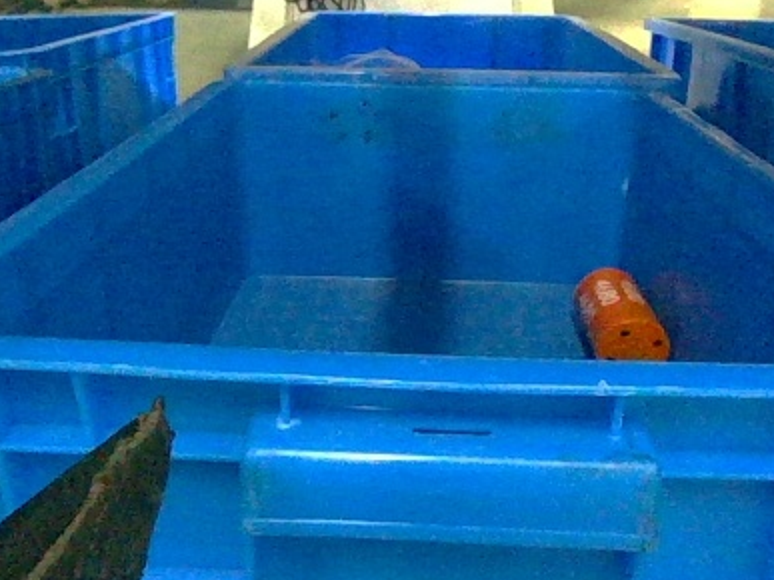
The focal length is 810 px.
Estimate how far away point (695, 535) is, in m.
0.221
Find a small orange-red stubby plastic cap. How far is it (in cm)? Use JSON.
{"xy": [621, 317], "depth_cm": 49.9}
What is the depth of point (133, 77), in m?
0.896
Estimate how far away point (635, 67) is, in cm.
69.3
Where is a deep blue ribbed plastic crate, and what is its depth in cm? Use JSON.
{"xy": [443, 383], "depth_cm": 19.3}
